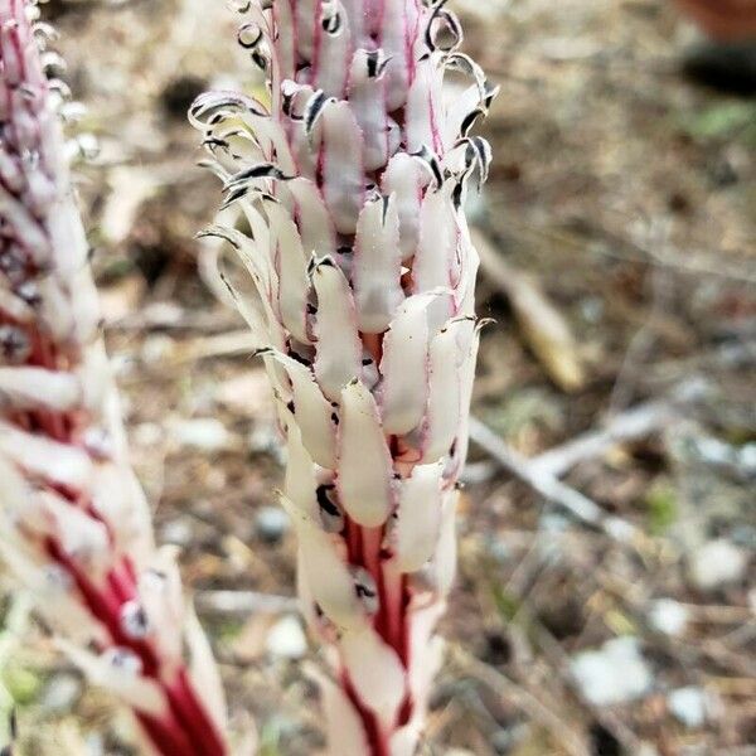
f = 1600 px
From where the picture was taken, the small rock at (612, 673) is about 0.517 metres away.
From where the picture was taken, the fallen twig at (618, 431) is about 0.585 metres away.
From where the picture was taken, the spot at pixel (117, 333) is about 0.634 metres away.
